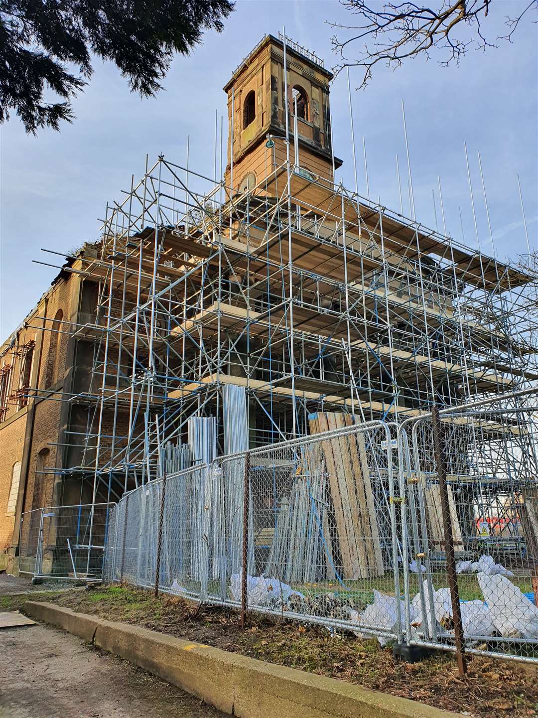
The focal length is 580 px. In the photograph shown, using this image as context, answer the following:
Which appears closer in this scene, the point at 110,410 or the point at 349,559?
the point at 349,559

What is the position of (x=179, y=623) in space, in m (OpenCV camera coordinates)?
(-0.99, 2.92, 6.40)

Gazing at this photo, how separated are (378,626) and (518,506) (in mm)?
1478

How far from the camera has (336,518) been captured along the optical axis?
637cm

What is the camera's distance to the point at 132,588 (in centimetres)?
973

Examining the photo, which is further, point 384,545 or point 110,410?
point 110,410

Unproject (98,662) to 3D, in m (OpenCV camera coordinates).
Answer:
(-1.74, 3.10, 5.91)

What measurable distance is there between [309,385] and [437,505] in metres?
10.0

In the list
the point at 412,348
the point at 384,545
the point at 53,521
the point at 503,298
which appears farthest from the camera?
the point at 503,298

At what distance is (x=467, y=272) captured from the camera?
22688mm

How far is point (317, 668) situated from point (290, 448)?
2.54 m

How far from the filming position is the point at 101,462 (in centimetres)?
1631

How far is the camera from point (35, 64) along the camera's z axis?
5.45 m

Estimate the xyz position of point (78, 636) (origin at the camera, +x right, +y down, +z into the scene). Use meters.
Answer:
(-2.36, 3.43, 7.16)

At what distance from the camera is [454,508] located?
4.93 metres

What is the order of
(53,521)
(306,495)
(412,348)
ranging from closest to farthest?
(306,495), (53,521), (412,348)

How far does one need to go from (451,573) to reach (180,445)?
10.1m

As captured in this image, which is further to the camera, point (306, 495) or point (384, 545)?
point (306, 495)

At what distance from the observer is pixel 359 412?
17.9 m

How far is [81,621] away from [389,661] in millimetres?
4389

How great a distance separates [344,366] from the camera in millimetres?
18969

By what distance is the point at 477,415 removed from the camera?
4.89 metres

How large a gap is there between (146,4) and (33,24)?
3.35 ft
